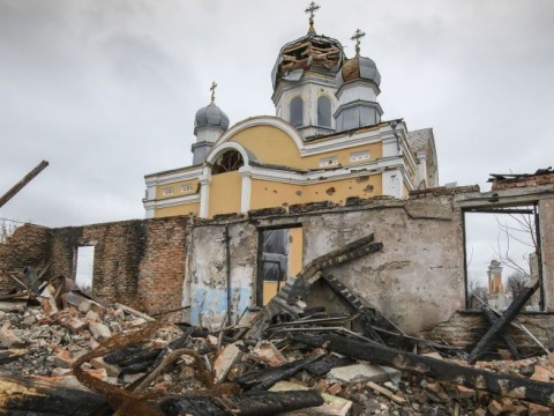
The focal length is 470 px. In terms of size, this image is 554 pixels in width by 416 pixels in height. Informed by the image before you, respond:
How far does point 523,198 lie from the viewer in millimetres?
7800

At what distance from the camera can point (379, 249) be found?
8.85 m

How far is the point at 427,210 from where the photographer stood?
8531mm

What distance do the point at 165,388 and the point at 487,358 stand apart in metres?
5.02

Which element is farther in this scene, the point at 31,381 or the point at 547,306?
the point at 547,306

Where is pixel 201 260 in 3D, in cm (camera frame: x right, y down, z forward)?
(-183, 127, 1135)

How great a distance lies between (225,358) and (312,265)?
360 centimetres

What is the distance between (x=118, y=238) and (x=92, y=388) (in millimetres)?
10375

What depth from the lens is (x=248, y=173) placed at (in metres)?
17.5

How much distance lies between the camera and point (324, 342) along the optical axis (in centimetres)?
605

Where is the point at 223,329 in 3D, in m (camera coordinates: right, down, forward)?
(-0.89, 2.03, 7.81)

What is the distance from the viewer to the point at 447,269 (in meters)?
8.25

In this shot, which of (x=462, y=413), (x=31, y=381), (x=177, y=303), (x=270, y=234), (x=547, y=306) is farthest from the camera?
(x=270, y=234)

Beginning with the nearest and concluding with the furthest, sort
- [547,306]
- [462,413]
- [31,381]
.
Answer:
[31,381] < [462,413] < [547,306]

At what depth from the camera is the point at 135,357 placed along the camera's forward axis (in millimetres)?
5982

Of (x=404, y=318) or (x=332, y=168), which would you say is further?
(x=332, y=168)

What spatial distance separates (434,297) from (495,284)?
71.3 ft

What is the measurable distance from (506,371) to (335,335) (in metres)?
2.07

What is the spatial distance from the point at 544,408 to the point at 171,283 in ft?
28.9

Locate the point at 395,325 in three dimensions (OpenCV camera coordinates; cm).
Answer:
(212, 209, 832)

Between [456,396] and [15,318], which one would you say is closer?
[456,396]

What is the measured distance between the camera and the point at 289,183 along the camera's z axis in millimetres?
18104

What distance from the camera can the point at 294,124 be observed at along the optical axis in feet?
87.8
